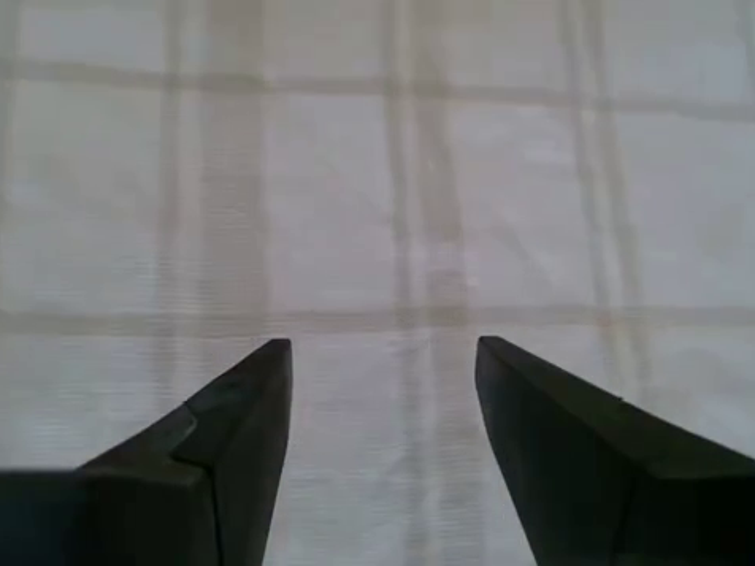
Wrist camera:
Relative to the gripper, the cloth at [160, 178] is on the left.
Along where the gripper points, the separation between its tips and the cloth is 6 cm.
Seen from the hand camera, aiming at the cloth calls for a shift up.
